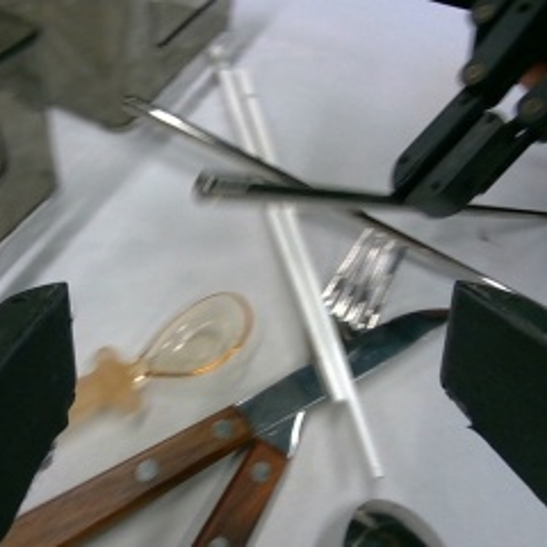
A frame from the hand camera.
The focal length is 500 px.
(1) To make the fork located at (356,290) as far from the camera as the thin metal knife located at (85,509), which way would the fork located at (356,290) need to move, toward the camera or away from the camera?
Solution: toward the camera
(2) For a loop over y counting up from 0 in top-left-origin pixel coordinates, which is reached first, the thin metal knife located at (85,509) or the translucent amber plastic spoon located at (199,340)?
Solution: the translucent amber plastic spoon
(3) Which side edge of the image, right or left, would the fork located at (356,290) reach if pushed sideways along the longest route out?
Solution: left
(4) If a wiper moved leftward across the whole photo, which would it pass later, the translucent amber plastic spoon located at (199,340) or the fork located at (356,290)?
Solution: the translucent amber plastic spoon
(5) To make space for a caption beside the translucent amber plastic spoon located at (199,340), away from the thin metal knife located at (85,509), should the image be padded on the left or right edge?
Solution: right
